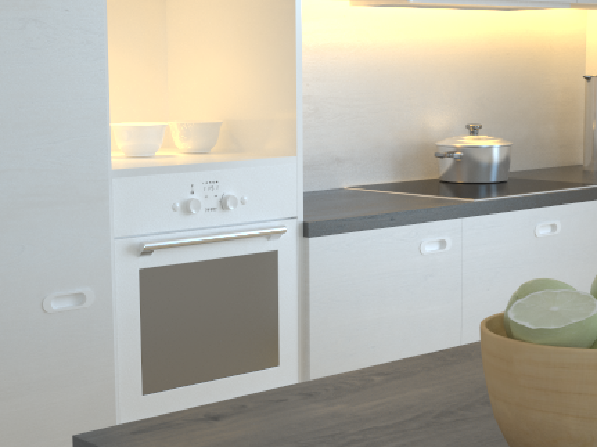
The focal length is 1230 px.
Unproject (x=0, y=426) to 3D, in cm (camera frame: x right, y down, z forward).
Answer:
(-64, 44, 262)

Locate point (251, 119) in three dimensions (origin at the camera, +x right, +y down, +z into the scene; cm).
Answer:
(-13, -28, 327)

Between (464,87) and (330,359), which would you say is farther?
(464,87)

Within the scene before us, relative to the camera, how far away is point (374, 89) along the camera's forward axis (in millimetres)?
4105

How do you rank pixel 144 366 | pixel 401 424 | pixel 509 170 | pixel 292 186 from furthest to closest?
1. pixel 509 170
2. pixel 292 186
3. pixel 144 366
4. pixel 401 424

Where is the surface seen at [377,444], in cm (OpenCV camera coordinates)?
(8, 23, 129)

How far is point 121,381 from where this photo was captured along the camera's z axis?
284 cm

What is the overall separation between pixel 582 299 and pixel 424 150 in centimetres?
315

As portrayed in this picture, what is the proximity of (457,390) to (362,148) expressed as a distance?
2.62 m

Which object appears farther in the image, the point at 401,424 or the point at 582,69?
the point at 582,69

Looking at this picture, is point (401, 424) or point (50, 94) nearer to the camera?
point (401, 424)

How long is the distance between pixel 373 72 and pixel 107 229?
1.58 metres

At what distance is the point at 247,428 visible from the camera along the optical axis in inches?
53.5

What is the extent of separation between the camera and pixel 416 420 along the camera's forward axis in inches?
54.6

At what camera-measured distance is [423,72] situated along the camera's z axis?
14.0 ft

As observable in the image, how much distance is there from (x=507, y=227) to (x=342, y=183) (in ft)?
2.00

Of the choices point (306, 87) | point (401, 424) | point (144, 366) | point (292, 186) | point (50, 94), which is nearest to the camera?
point (401, 424)

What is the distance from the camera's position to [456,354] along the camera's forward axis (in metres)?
1.70

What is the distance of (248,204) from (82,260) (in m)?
0.50

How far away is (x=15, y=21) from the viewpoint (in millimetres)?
2563

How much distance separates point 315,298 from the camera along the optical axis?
10.5 ft

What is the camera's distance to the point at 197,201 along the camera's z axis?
293 centimetres

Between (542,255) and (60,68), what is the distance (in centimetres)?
179
